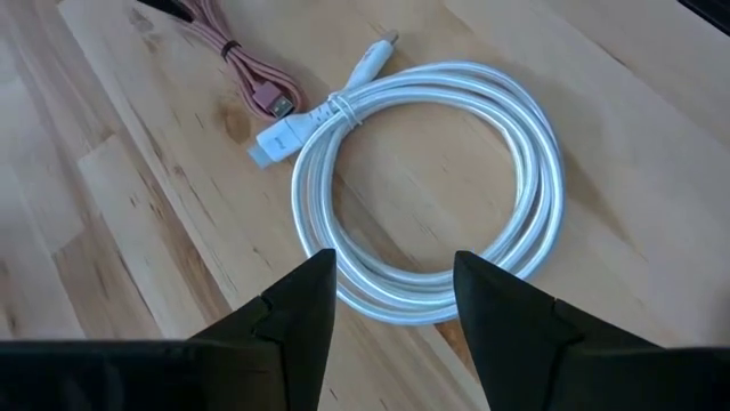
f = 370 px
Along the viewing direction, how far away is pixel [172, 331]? 0.222 metres or so.
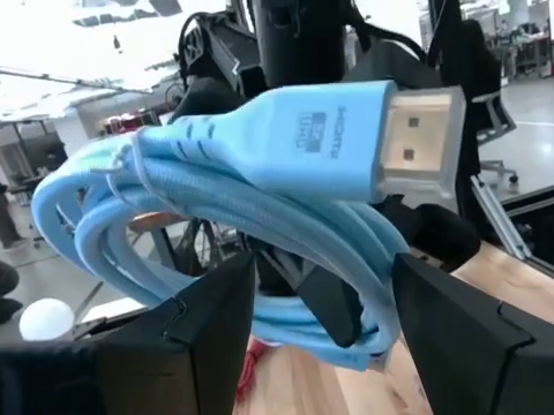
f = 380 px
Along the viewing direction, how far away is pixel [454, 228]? 0.222 metres or so.
